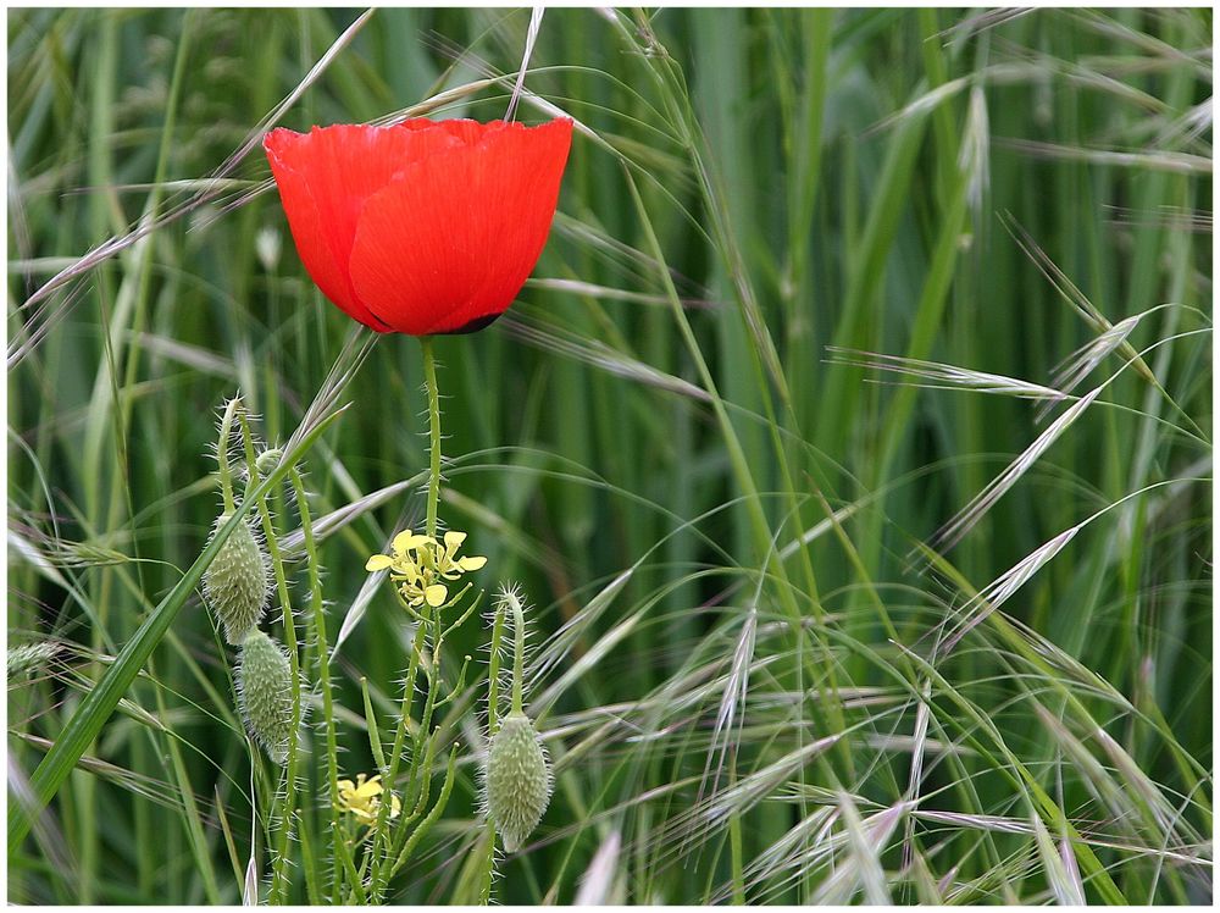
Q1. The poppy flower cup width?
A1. 1.9 inches

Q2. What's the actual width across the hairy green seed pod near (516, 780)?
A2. 0.4 inches

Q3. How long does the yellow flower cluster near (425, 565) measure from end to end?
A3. 0.8 inches

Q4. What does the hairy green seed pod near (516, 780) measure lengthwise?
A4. 1.0 inches

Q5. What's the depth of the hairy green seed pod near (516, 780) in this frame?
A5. 13.2 inches

